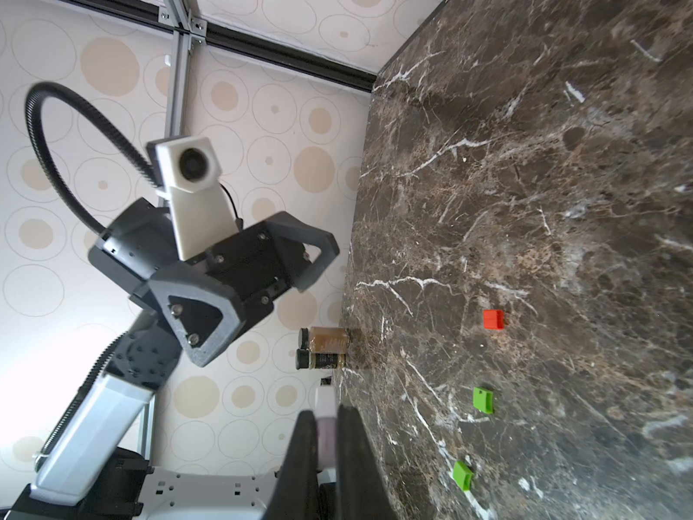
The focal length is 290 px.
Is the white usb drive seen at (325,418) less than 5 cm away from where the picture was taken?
no

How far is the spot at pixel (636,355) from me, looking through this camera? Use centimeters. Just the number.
18.9

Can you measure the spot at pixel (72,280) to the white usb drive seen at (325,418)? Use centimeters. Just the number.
76.0

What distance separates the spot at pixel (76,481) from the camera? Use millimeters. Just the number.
289

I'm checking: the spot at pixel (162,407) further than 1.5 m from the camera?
no

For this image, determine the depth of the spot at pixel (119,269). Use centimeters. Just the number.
24.6

